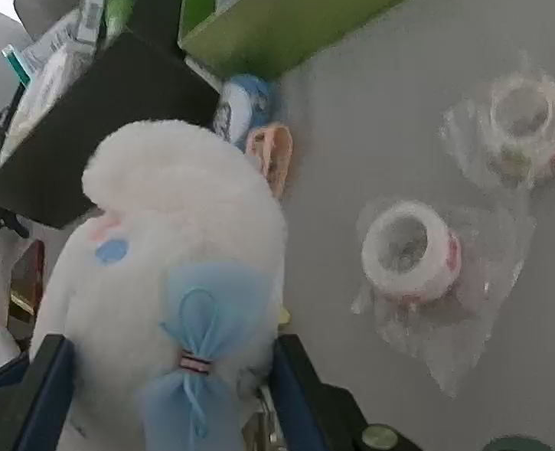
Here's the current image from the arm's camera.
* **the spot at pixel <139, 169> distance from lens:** 128 mm.
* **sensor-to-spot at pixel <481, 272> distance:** 189 mm.
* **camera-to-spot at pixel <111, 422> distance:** 104 mm.
